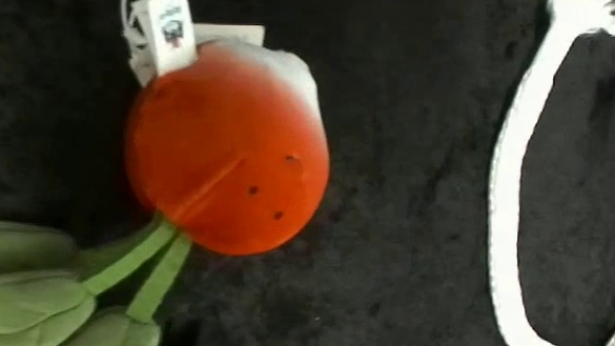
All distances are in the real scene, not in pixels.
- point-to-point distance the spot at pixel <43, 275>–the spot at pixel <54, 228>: 4.6 centimeters.
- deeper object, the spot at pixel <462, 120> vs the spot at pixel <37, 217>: The spot at pixel <462, 120>.
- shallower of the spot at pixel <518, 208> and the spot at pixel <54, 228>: The spot at pixel <54, 228>.
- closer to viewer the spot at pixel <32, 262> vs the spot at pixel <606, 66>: The spot at pixel <32, 262>.
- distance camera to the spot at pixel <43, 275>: 26.8 centimeters.
